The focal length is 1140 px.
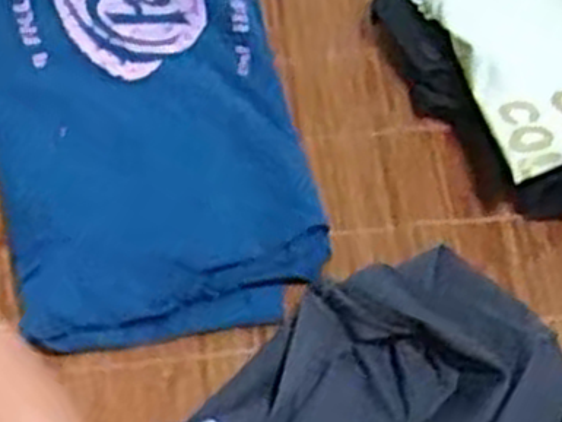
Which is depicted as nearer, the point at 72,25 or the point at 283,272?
the point at 283,272

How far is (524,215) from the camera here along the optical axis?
71.3cm

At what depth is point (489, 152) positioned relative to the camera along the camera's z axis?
0.721 meters

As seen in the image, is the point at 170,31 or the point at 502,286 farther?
the point at 170,31

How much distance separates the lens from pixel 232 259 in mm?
672

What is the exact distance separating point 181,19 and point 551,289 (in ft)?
0.987

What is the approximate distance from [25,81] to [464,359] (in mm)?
334

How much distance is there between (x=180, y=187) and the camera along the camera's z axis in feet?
2.284

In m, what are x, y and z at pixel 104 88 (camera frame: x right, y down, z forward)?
(-0.113, -0.079, 0.742)

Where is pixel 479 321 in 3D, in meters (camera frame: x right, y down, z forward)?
(0.114, 0.064, 0.644)

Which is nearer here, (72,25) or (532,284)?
(532,284)

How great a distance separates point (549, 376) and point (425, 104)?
0.202 metres

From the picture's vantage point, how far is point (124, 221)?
686 millimetres

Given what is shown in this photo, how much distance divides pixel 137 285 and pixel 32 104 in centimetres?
14.8

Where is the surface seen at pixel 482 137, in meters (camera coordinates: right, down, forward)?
(0.129, -0.047, 0.722)

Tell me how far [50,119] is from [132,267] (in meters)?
0.120

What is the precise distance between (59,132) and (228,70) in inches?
4.50

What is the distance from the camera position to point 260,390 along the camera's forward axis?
649 mm

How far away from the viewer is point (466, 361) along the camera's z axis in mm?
623

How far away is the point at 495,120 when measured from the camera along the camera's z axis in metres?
0.694

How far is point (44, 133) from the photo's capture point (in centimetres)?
71.8
